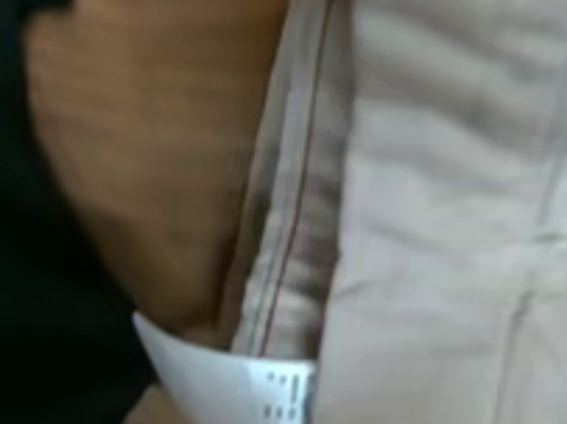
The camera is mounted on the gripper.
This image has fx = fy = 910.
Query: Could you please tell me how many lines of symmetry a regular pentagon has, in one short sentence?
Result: A regular pentagon has five lines of symmetry.
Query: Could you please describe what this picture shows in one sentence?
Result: A blurry close-up shows pale greyish fabric with a stitched seam beside a brown surface, with a black area on the left and a white curved piece with small dark marks at the bottom.
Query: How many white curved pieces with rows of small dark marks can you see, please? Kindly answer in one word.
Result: One
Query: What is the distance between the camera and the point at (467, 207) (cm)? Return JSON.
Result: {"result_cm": 25.0}
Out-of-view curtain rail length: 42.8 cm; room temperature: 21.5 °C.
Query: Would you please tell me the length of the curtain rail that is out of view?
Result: It is 42.8 cm.
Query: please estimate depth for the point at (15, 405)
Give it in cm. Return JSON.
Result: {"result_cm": 24.5}
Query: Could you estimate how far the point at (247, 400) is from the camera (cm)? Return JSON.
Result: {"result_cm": 24.5}
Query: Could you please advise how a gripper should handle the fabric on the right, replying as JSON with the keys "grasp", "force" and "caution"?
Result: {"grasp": "pinch a fold of the cloth", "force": "gentle but firm", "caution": "lift slowly so the cloth does not snag or slip"}
